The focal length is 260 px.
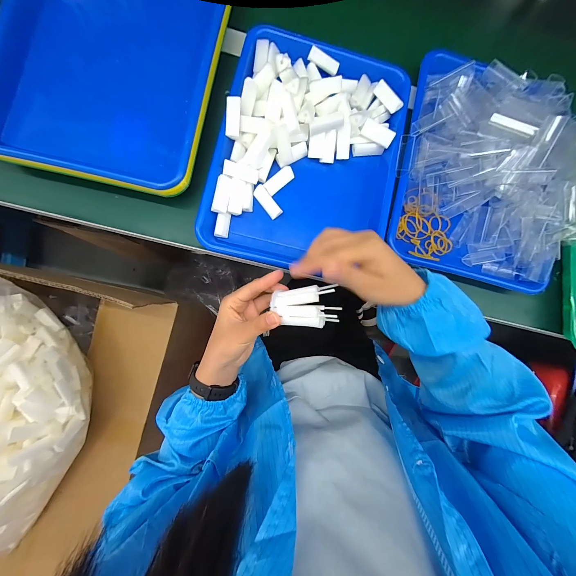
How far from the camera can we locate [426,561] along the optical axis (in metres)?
0.183

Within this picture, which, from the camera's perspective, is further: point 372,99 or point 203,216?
point 372,99

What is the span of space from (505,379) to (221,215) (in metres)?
0.396

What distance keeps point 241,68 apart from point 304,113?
0.127 metres

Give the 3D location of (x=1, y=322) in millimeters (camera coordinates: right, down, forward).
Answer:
(-453, 55, 403)

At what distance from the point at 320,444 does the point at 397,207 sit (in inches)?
12.46

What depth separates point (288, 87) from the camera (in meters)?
0.325

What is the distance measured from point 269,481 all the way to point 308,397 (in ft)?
0.577

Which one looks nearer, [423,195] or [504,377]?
[504,377]

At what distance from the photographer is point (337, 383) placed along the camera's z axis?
0.416 meters

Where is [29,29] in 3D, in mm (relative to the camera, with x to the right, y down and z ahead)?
(-335, -335, 331)

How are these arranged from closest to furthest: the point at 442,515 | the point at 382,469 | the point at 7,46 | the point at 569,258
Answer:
the point at 442,515, the point at 382,469, the point at 7,46, the point at 569,258

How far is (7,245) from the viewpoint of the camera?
2.936 feet

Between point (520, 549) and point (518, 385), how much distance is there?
16.4 centimetres

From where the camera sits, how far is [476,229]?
377mm

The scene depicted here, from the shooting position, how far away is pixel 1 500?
366 millimetres

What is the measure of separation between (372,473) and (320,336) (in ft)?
1.009

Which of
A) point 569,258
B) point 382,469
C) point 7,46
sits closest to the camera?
point 382,469

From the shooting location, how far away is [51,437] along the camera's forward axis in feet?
1.328

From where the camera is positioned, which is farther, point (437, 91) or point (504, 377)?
point (437, 91)

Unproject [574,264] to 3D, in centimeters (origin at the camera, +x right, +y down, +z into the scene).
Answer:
(42.5, -3.5, 37.8)

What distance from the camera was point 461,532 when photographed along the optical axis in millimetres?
191

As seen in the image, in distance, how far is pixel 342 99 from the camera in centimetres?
35.3
